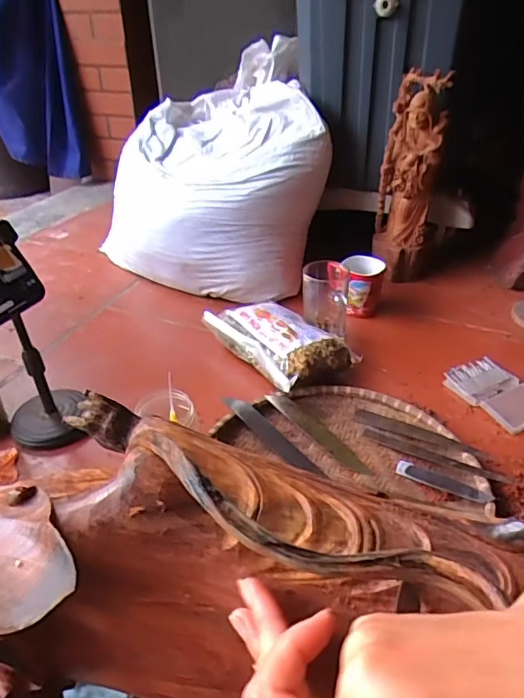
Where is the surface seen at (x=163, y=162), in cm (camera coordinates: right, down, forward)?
(-20.1, -38.2, 107.0)

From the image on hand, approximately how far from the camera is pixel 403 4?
89.9 cm

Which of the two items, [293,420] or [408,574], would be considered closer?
[408,574]

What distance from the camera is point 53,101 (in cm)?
164.1

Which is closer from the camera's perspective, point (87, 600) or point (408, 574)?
point (408, 574)

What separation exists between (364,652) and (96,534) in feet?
0.488

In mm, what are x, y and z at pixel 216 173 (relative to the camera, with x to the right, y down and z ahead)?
(-86, -336, 997)

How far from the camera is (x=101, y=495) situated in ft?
0.874

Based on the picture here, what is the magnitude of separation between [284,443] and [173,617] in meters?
0.429

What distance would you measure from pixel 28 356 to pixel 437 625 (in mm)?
631

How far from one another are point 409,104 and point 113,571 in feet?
2.937

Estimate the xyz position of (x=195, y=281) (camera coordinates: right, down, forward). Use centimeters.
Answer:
(-12.9, -13.0, 100.4)

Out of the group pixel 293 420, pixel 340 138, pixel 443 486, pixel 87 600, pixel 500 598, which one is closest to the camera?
pixel 500 598

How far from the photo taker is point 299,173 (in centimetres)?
96.1

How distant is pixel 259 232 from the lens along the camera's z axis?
95.4 cm

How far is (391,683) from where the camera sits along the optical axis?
0.144 metres

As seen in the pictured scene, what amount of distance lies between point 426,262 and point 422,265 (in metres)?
0.011

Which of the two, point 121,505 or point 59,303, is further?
point 59,303

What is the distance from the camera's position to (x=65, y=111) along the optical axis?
5.425ft

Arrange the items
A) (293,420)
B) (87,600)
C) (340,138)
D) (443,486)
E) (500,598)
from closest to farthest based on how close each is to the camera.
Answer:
(500,598)
(87,600)
(443,486)
(293,420)
(340,138)

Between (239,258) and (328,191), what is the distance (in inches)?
11.56

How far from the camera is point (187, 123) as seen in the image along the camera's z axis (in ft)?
3.940

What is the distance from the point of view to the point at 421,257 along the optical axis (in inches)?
39.75
